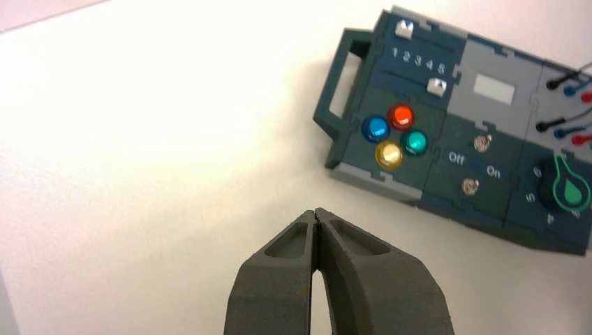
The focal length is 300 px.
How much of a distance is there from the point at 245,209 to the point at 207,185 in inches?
2.42

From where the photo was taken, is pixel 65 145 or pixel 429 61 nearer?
pixel 429 61

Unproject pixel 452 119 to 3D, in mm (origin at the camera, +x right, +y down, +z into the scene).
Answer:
(185, -59, 353)

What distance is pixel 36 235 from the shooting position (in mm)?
397

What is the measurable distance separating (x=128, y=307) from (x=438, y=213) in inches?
16.34

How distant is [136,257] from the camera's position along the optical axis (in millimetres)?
400

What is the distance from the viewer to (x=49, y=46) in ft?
1.412

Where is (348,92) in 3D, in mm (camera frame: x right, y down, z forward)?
(77, -113, 439)

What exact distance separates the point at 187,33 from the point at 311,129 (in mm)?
230

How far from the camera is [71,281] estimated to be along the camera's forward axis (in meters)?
0.392

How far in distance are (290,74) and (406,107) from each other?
0.589 feet

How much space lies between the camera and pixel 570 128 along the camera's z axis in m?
0.352

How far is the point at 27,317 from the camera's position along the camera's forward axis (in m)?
0.385

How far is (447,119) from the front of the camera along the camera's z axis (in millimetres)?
353

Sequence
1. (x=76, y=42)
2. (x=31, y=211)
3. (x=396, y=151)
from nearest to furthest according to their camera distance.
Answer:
1. (x=396, y=151)
2. (x=31, y=211)
3. (x=76, y=42)

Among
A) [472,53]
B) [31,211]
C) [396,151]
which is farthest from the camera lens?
[31,211]

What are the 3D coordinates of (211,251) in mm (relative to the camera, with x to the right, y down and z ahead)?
(-112, 109, 405)

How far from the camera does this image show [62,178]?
40.8cm

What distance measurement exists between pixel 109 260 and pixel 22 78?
287 millimetres

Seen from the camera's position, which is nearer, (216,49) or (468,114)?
(468,114)

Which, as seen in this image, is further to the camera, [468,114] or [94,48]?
[94,48]

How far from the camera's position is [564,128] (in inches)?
14.08

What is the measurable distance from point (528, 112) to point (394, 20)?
196 mm
